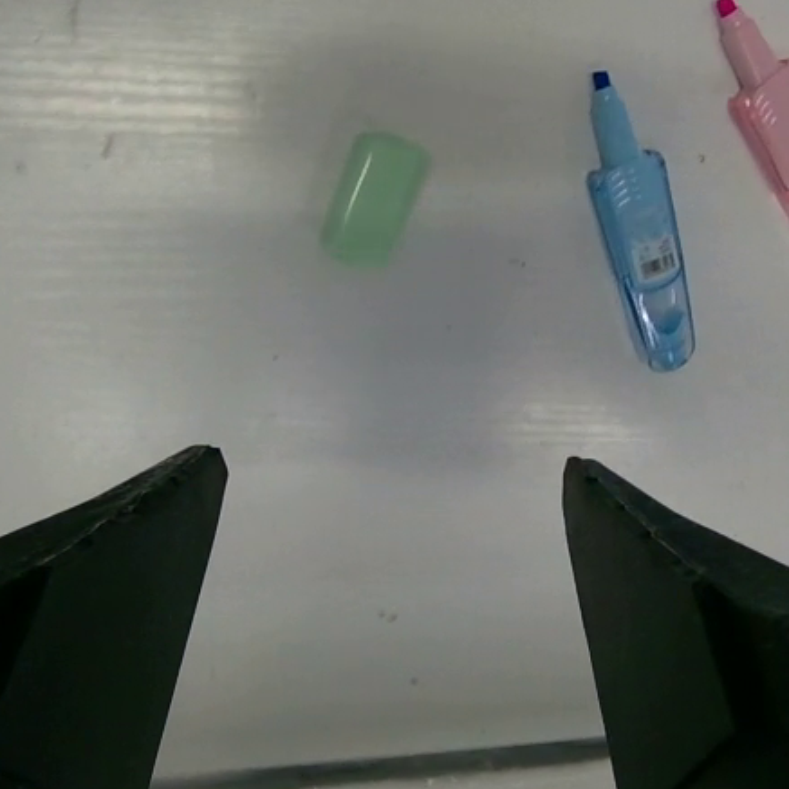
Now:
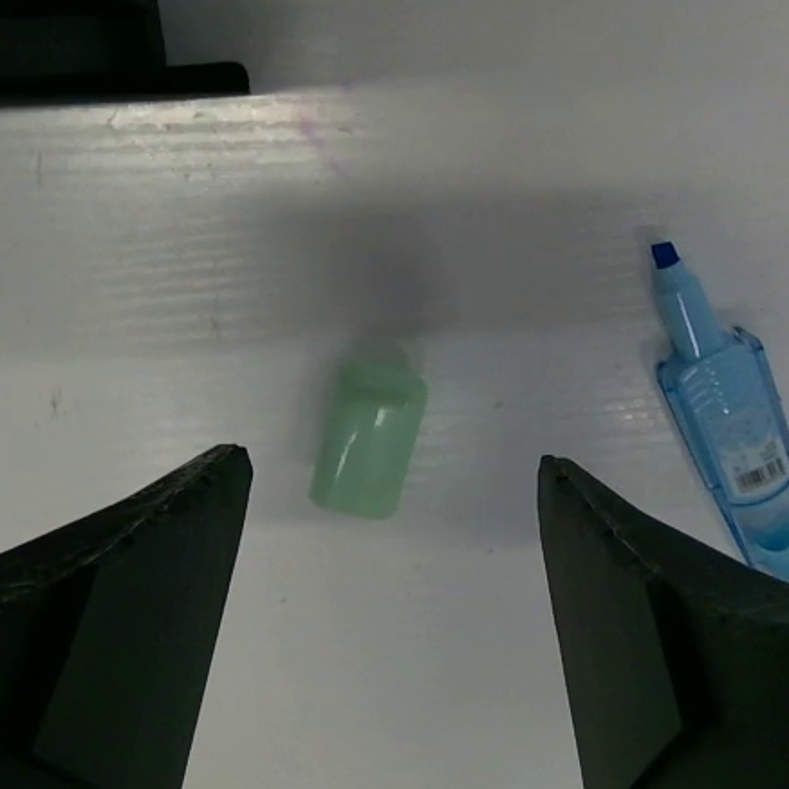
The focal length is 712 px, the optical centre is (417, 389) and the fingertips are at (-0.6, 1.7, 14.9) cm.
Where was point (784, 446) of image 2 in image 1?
[675, 246]
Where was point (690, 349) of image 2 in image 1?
[615, 155]
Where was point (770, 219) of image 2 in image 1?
[673, 70]
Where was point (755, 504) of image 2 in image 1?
[653, 290]
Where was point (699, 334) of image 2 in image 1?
[622, 144]
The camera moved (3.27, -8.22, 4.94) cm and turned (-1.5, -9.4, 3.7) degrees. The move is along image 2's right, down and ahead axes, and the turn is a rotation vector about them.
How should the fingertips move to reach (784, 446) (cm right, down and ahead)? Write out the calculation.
Match in image 1: (675, 246)
Lens distortion: small
With the camera's turn undone = (675, 246) rotated by (1.5, 9.4, -3.7) degrees = (807, 193)
Parallax in y = 193 - 446 = -253 px
Pixels from centre = 193 - 389 = -196 px
Depth = (focal length * move down - pixels from centre * move ahead) / parallax = (712 * (-8.22) - (-196) * 4.94) / (-253) = (-5852.64 - (-968.24)) / (-253) = -4884.4 / (-253) = 19.3 cm
Right of the camera ≈ 10.1 cm
Down from the camera ≈ 1.6 cm
Offset = (right, down, depth) - fingertips = (10.1, 1.6, 19.3) - (-0.6, 1.7, 14.9) = (10.7, -0.1, 4.4) cm
Is that point where the fingertips would close? no
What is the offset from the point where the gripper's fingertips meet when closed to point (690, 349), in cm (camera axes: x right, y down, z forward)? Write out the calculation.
Match in image 1: (615, 155)
Lens distortion: small
With the camera's turn undone = (615, 155) rotated by (1.5, 9.4, -3.7) degrees = (733, 102)
Parallax in y = 102 - 349 = -247 px
Pixels from centre = 102 - 389 = -287 px
Depth = (focal length * move down - pixels from centre * move ahead) / parallax = (712 * (-8.22) - (-287) * 4.94) / (-247) = (-5852.64 - (-1417.78)) / (-247) = -4434.86 / (-247) = 18.0 cm
Right of the camera = (x - centre x) * depth / focal length = (690 - 417) * 18.0 / 712 = 6.9 cm
Down from the camera = (y - centre y) * depth / focal length = (349 - 389) * 18.0 / 712 = -1.0 cm
Offset = (right, down, depth) - fingertips = (6.9, -1.0, 18.0) - (-0.6, 1.7, 14.9) = (7.5, -2.7, 3.1) cm
Is that point where the fingertips would close? no
